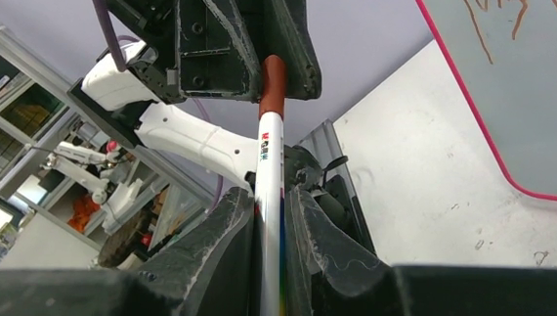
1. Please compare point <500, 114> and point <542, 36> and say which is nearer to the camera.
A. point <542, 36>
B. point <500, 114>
A
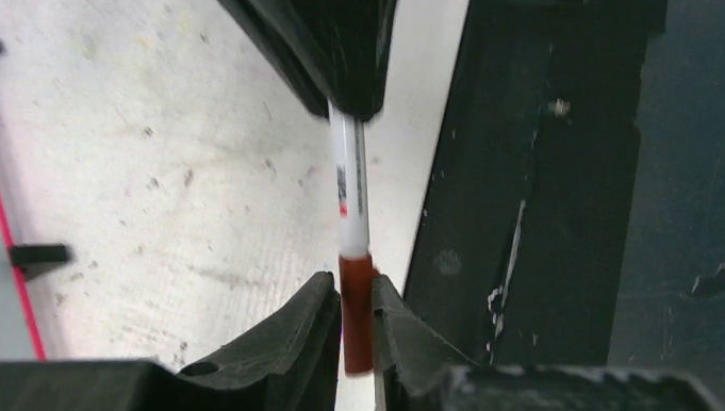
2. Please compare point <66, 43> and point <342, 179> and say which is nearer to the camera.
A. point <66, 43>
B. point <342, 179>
B
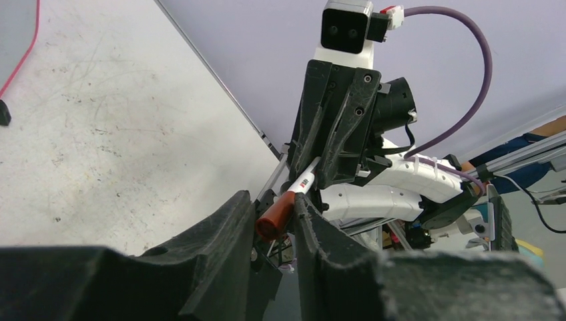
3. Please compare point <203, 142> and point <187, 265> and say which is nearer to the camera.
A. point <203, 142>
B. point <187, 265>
B
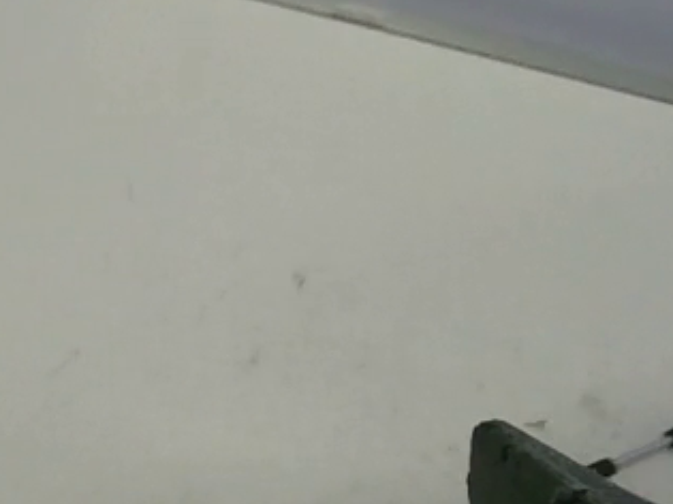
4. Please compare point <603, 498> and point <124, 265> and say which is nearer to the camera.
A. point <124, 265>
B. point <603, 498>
B
